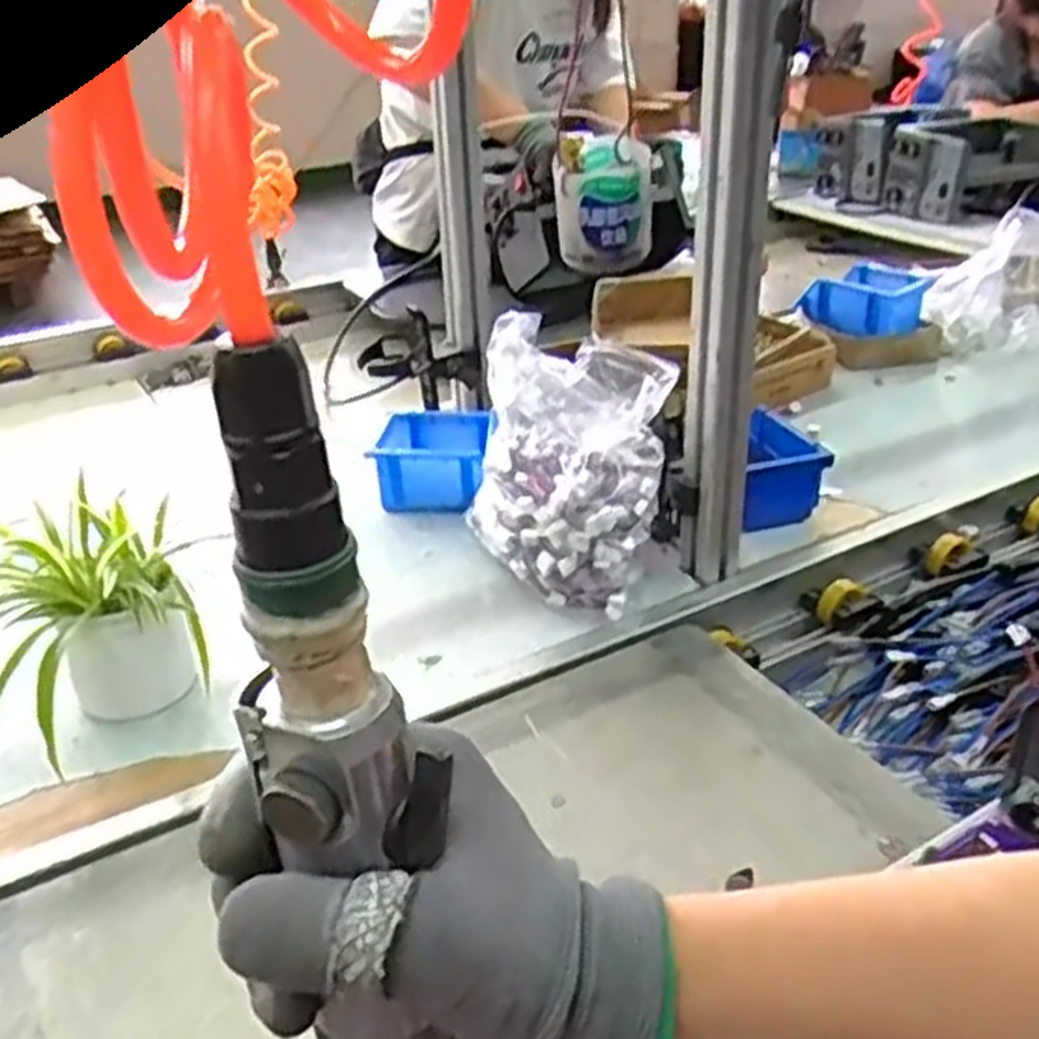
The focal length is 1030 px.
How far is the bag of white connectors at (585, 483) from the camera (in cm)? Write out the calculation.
Opposite edges: (593, 341), (552, 605)
Physical span ≈ 23.4 cm
Span in pixels = √((593 - 552)² + (605 - 341)²) = 267 px
Depth = focal length × physical span / span in pixels = 1030 × 23.4 / 267 = 90.3 cm
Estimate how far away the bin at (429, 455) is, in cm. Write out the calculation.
Opposite edges: (367, 454), (484, 454)
Physical span ≈ 12.3 cm
Span in pixels = 484 - 367 = 117 px
Depth = focal length × physical span / span in pixels = 1030 × 12.3 / 117 = 108.3 cm
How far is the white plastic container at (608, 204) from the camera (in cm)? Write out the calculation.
Opposite edges: (602, 134), (602, 276)
Physical span ≈ 9.4 cm
Span in pixels = 276 - 134 = 142 px
Depth = focal length × physical span / span in pixels = 1030 × 9.4 / 142 = 68.2 cm
